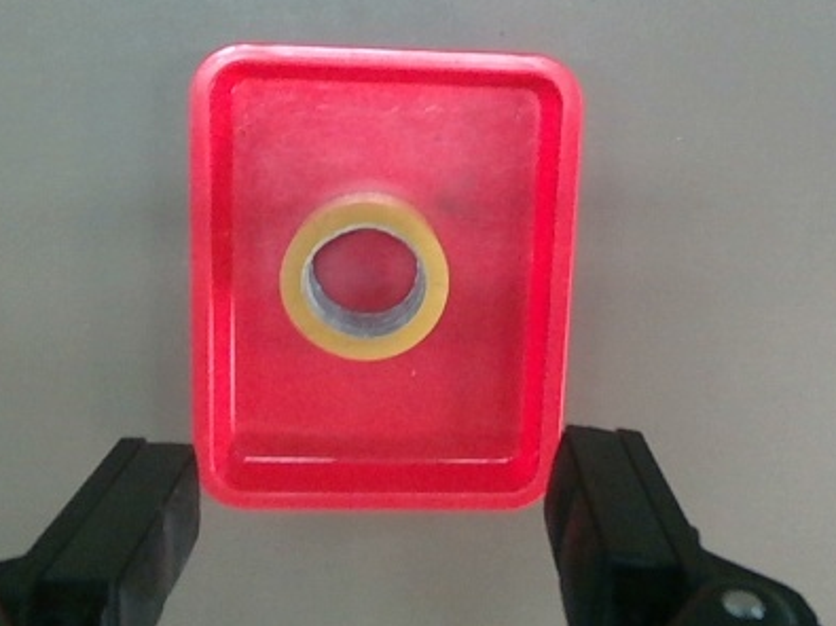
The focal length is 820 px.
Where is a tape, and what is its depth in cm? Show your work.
Pixel: (352, 335)
Opposite edges: (289, 316), (438, 241)
Size in pixels = √((438 − 289)² + (316 − 241)²) = 167 px
Real size ≈ 11.4 cm
Depth = focal length × real size ÷ size in pixels = 820 × 11.4 ÷ 167 = 56.0 cm
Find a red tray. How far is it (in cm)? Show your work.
Pixel: (386, 193)
Opposite edges: (382, 505), (386, 51)
Size in pixels = √((386 − 382)² + (505 − 51)²) = 454 px
Real size ≈ 32.7 cm
Depth = focal length × real size ÷ size in pixels = 820 × 32.7 ÷ 454 = 59.1 cm
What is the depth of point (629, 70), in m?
0.588
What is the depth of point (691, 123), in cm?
59.6
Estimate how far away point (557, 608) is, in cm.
65.0
